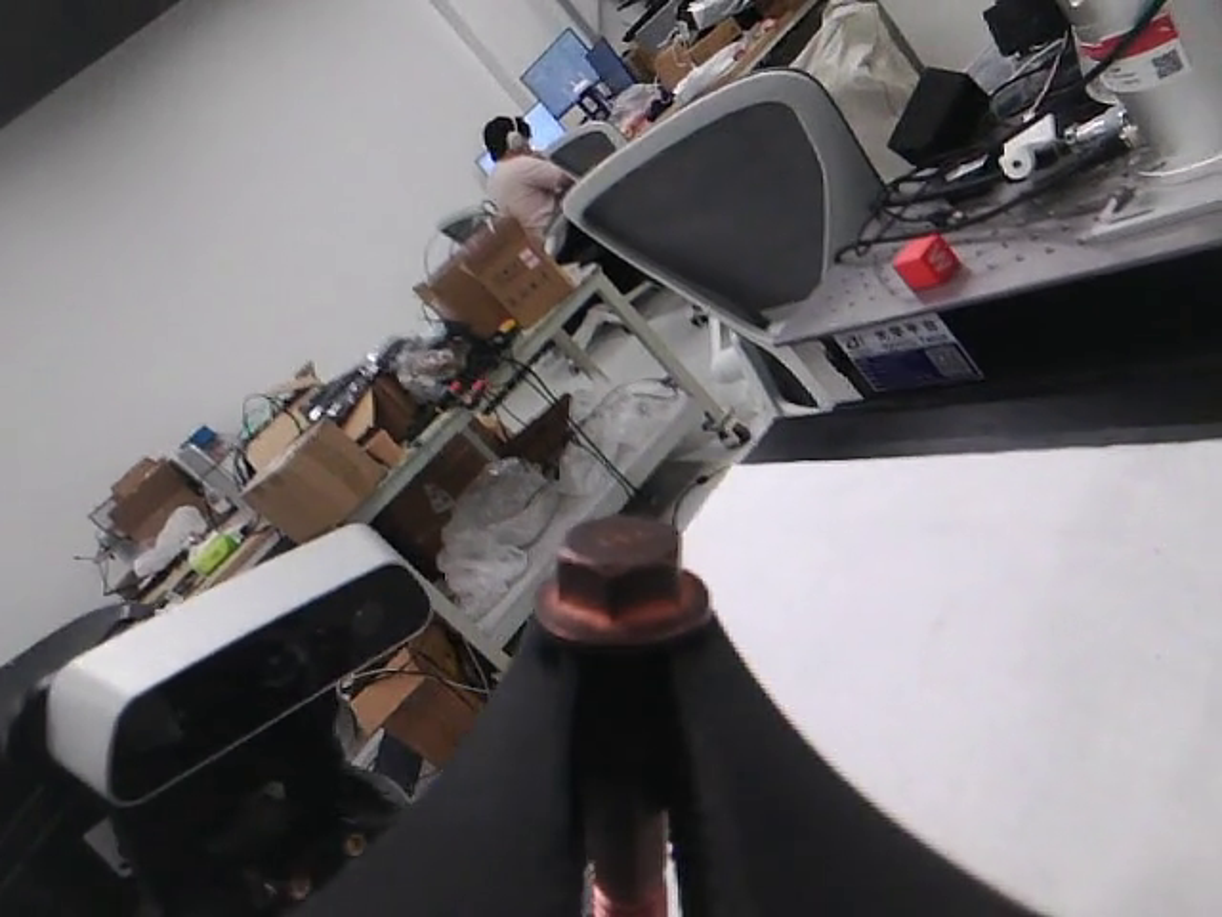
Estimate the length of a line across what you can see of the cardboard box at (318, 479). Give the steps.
True span ~ 30.6 cm
Opposite edges: (274, 525), (355, 443)
Apparent span = sqrt((355 - 274)**2 + (525 - 443)**2) = 115 px
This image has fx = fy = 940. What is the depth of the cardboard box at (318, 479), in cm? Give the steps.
Depth = focal length * true span / apparent span = 940 * 30.6 / 115 = 250.1 cm
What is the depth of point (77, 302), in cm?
422.2
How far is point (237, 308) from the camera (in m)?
4.470
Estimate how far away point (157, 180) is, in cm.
436.0
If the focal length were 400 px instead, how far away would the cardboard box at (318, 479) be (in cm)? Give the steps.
Depth = focal length * true span / apparent span = 400 * 30.6 / 115 = 106.4 cm
